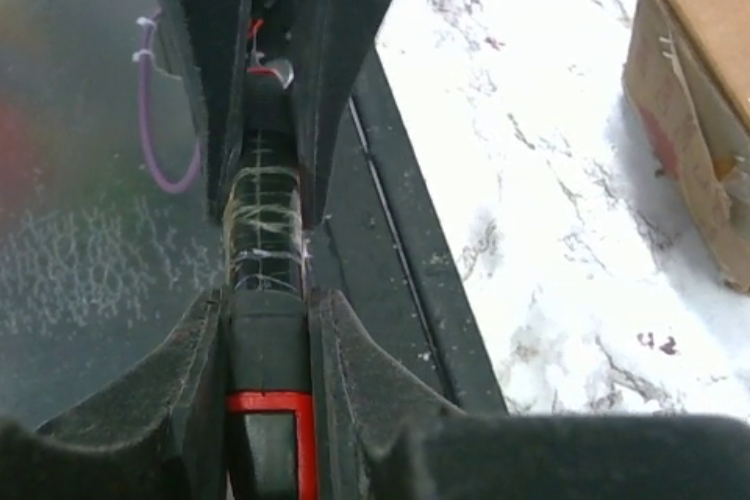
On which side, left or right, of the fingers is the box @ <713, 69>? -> Right
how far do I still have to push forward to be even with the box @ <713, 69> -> Roughly 12.2 centimeters
